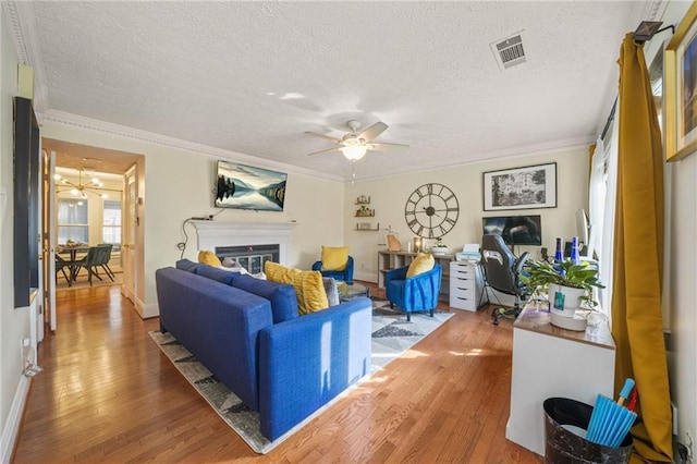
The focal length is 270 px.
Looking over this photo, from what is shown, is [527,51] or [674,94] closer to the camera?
[674,94]

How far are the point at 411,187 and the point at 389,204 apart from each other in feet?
1.91

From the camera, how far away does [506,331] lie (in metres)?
3.24

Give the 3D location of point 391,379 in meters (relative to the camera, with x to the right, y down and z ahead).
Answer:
(0.35, 1.19, 2.21)

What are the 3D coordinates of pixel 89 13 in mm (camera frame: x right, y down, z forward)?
(-1528, -1290, 1619)

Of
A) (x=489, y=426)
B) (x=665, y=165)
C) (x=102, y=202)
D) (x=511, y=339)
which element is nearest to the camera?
(x=665, y=165)

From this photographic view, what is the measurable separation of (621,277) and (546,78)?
173cm

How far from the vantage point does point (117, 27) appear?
173 centimetres

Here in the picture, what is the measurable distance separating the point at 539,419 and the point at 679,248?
42.3 inches

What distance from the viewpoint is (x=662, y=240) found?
4.29ft

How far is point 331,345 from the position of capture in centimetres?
189

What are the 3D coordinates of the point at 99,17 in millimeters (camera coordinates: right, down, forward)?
(-1499, -1289, 1651)

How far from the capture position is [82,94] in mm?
2572

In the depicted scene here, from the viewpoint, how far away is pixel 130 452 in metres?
1.49

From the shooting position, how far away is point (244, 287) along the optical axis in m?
2.02

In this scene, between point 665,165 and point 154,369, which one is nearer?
point 665,165

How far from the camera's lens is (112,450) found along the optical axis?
150 cm

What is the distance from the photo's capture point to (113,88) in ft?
8.07

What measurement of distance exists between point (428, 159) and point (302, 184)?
2516 millimetres

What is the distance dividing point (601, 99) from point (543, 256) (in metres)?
2.07

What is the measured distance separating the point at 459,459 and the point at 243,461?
1.15 m

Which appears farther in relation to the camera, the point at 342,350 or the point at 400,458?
the point at 342,350

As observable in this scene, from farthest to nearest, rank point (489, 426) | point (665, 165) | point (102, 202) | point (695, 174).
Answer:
point (102, 202), point (489, 426), point (665, 165), point (695, 174)
